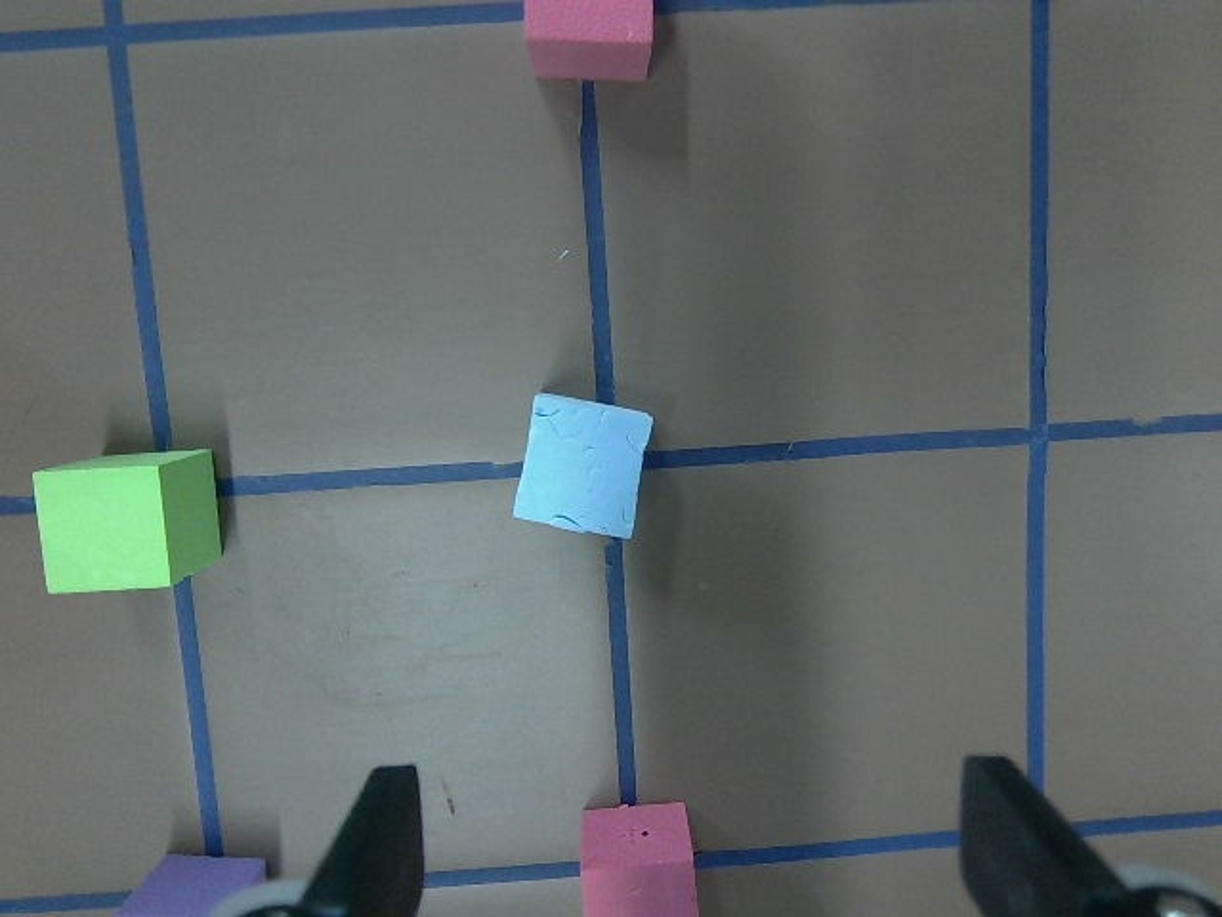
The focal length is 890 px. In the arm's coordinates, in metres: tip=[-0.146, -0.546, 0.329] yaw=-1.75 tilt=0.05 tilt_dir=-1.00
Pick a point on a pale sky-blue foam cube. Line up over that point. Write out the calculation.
Pale sky-blue foam cube: pixel (579, 482)
Where the gripper would land: (626, 535)
Offset right in the image: about -0.022 m
Offset up in the image: about 0.026 m
Image right, in the arm's axes = (cos(yaw), sin(yaw)) = (cos(-1.75), sin(-1.75)) = (-0.178, -0.984)
Image up, in the arm's axes = (-sin(yaw), cos(yaw)) = (0.984, -0.178)
Move = offset right * image right + offset up * image up = -0.022 * (-0.178, -0.984) + 0.026 * (0.984, -0.178) = (0.029, 0.017) m
Goal = tip + move = (-0.146, -0.546) + (0.029, 0.017) = (-0.117, -0.529) m
Length of the move = sqrt(0.029^2 + 0.017^2) = 0.034 m
Lined up before the move (within 0.02 m)? 0.034 >= 0.02, so no
